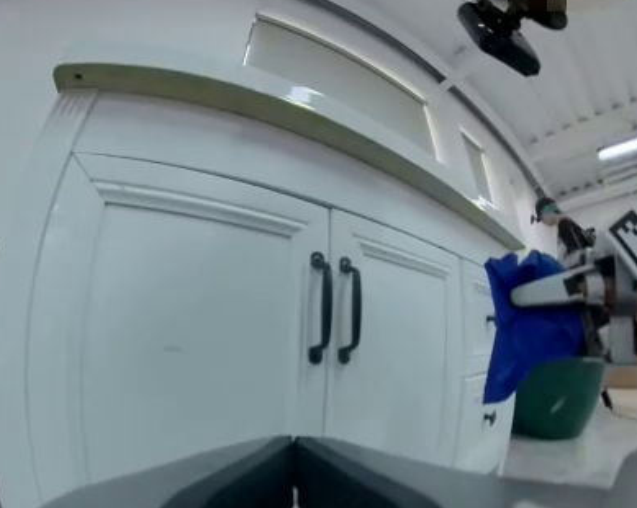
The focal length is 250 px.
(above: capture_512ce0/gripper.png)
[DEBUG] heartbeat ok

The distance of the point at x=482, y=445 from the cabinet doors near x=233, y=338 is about 58.0 cm.
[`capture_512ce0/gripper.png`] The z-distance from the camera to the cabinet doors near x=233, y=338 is 20.8 cm.
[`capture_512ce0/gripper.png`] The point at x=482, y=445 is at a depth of 38.9 cm.
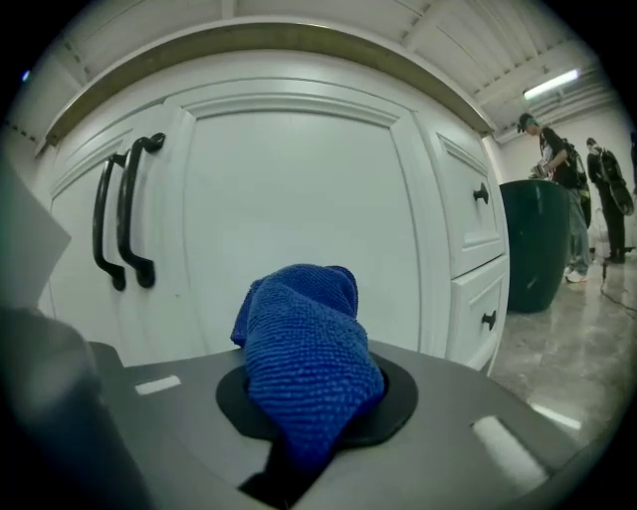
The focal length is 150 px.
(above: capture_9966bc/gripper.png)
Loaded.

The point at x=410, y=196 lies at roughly 13.7 cm from the camera.
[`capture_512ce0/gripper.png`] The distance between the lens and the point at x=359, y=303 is 27.3 cm.
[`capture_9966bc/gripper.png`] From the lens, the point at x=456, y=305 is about 14.5 cm away.
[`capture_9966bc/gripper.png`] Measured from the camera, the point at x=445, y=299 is 14.6 cm away.
